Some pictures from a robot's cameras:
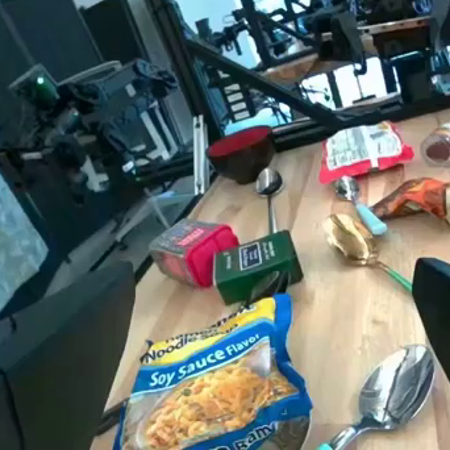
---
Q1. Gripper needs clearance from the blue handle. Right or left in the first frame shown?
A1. left

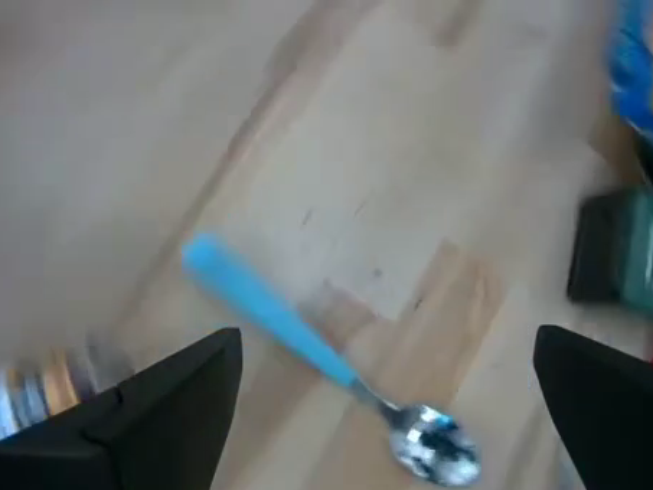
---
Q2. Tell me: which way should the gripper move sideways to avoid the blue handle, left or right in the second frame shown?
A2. right

